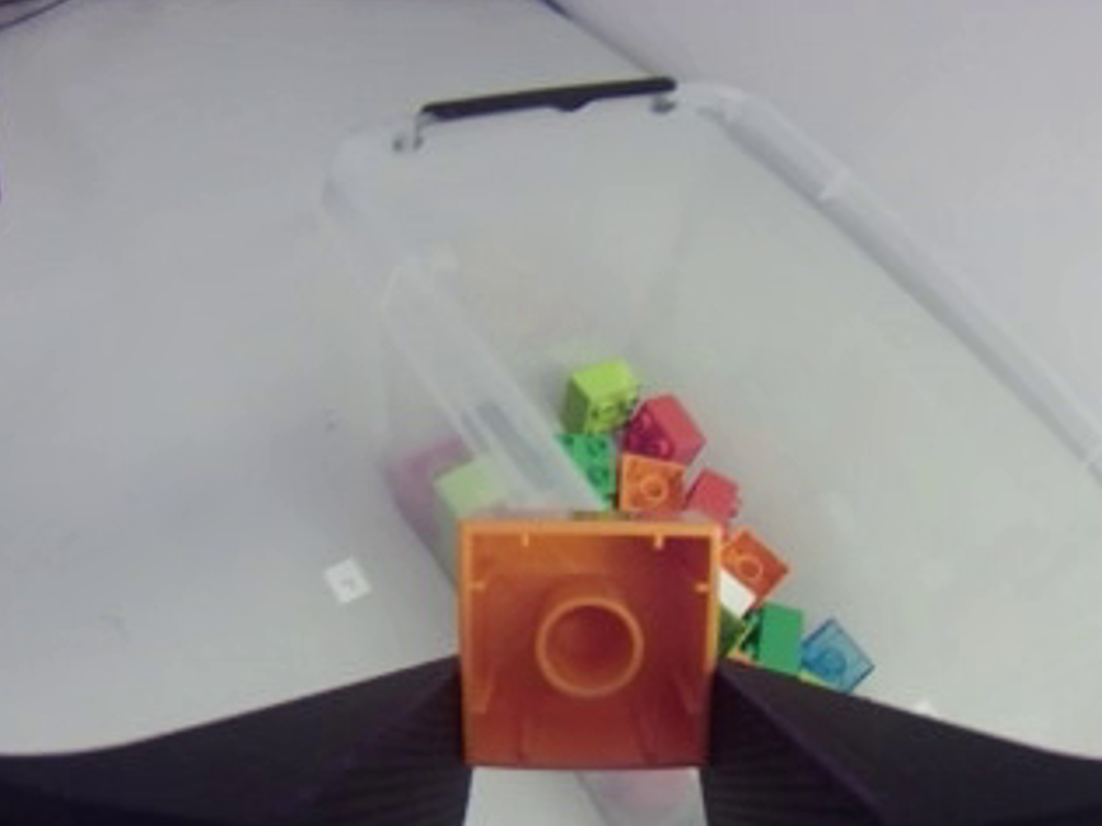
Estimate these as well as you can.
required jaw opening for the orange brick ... 0.031 meters
